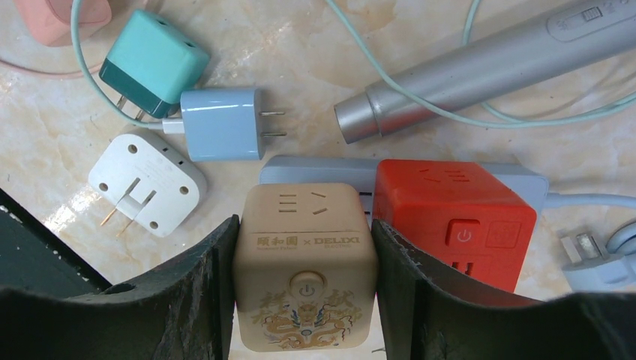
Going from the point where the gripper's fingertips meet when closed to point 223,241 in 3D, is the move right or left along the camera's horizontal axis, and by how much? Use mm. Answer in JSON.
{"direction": "left", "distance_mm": 30}

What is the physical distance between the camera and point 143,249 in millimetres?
246

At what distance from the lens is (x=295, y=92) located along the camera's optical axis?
0.664 feet

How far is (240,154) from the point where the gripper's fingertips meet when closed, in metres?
0.069

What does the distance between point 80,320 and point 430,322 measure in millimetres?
71

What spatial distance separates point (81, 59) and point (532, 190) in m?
0.260

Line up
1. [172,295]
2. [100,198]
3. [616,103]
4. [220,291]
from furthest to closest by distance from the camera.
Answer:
[100,198], [616,103], [220,291], [172,295]

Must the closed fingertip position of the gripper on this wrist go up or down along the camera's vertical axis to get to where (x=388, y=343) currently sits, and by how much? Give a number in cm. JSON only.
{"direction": "down", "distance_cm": 4.1}

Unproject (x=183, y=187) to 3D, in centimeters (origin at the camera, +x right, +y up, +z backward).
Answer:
(-8.9, -0.4, -21.3)

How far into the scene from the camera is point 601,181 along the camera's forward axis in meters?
0.218

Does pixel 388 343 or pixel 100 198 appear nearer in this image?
pixel 388 343

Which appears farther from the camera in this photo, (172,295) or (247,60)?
(247,60)

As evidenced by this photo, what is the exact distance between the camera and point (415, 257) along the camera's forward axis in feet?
0.330

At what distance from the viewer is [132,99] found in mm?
180

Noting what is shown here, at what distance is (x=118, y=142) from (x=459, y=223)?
0.199 m

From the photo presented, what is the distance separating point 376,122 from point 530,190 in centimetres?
10.2

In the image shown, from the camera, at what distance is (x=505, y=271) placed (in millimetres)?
142

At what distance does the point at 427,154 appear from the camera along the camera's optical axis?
21.4cm

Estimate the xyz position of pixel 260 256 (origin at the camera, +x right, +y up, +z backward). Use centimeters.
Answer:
(-2.1, -2.7, -11.6)

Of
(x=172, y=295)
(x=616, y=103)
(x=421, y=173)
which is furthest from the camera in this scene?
(x=616, y=103)

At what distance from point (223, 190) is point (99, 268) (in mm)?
126

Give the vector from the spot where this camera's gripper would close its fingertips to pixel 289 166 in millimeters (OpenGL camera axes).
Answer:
(-13, 30, -45)

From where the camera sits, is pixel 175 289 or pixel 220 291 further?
pixel 220 291

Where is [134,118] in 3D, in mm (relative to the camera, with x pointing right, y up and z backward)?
(-118, 41, -207)

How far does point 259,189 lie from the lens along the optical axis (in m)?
0.156

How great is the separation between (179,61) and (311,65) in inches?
2.93

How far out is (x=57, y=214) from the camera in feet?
0.780
